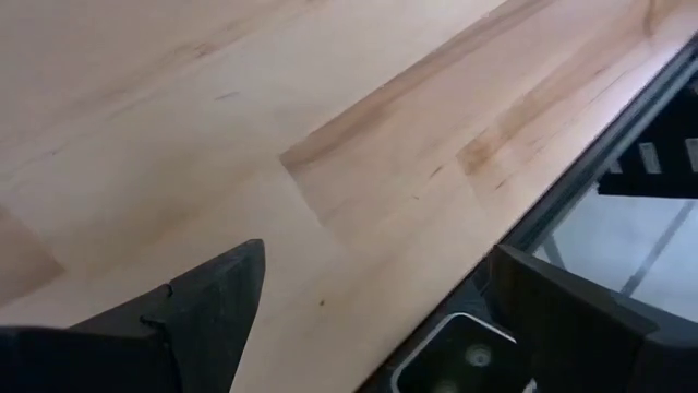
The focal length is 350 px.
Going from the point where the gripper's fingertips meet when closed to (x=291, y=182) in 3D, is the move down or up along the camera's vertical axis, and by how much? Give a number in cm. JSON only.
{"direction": "up", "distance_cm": 2.5}

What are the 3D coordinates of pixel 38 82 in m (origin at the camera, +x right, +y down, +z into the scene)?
(-0.084, -0.031, 0.093)

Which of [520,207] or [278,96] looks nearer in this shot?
[278,96]

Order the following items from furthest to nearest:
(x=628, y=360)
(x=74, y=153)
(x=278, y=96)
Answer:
(x=278, y=96) → (x=74, y=153) → (x=628, y=360)

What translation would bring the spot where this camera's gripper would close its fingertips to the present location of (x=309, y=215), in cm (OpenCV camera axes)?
(-2.6, -1.3, 2.0)

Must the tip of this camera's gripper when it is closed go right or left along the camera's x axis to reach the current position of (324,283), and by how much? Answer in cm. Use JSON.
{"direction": "left", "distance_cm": 2.0}

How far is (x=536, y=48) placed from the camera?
18.0 cm

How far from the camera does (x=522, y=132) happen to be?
0.178 m

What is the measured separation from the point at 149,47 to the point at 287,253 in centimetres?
7.8

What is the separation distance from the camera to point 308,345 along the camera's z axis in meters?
0.132

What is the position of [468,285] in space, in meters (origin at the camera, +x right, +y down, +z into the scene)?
(0.055, 0.040, 0.164)

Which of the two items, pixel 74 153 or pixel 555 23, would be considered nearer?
pixel 74 153

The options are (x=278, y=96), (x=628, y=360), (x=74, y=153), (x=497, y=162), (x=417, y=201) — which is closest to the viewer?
(x=628, y=360)

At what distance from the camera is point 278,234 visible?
125 mm

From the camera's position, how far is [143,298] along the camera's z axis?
0.222ft

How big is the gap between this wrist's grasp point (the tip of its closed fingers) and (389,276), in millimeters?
40

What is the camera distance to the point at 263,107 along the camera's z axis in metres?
0.121

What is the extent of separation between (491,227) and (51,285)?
0.552 feet

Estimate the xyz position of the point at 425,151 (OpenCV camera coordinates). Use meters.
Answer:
(0.032, -0.021, 0.152)

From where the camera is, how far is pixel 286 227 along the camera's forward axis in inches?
4.97

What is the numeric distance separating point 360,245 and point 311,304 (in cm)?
2.9

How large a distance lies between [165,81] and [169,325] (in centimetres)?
7.8

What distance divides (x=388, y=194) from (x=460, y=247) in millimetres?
46

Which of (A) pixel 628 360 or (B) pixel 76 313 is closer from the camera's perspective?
(A) pixel 628 360

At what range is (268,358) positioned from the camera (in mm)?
126

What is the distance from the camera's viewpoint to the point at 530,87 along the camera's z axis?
7.05 inches

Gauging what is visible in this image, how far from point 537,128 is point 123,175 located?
7.25 inches
